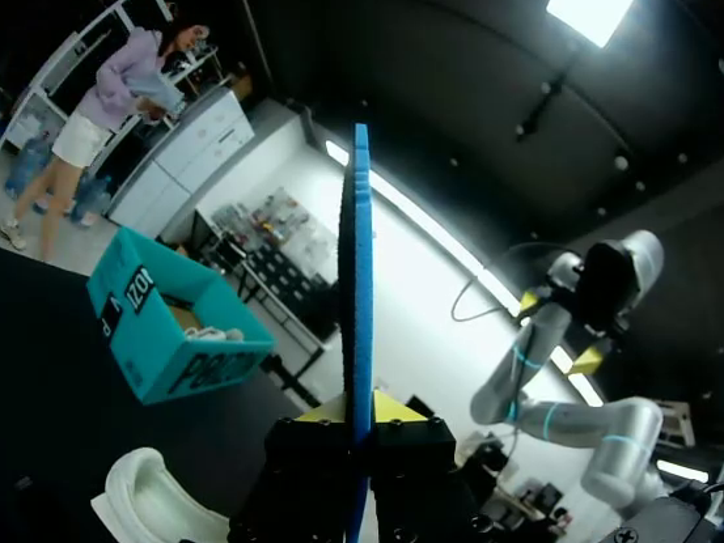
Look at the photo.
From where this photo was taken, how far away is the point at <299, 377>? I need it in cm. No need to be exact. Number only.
298

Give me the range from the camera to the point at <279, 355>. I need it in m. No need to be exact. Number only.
3.02

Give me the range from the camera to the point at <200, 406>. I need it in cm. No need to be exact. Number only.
43

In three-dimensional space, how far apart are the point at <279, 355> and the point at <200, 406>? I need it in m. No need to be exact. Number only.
2.76

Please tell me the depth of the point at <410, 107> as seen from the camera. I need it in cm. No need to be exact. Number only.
278

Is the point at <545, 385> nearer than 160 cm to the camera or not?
Nope.

